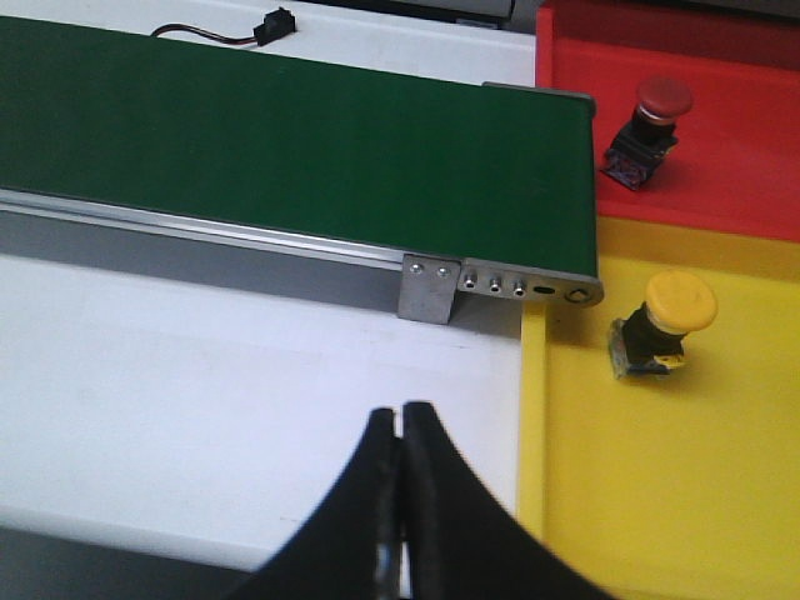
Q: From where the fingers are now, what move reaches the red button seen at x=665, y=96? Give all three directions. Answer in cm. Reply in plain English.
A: 17.6 cm right, 4.3 cm up and 33.9 cm forward to reach the red button seen at x=665, y=96.
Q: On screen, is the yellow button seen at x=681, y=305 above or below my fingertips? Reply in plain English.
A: In the picture, the yellow button seen at x=681, y=305 is above the fingertips.
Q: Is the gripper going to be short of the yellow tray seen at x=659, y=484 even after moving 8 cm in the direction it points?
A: Yes
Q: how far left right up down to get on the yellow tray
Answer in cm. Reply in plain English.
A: Slide 14.4 cm right and 15.6 cm down.
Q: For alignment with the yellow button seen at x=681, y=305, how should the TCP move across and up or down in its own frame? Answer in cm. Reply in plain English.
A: The sideways and vertical offset from the gripper's axis to the yellow button seen at x=681, y=305 is 14.7 cm right and 5.4 cm down.
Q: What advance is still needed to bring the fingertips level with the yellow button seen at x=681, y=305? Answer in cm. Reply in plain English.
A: That'd be 20.7 cm.
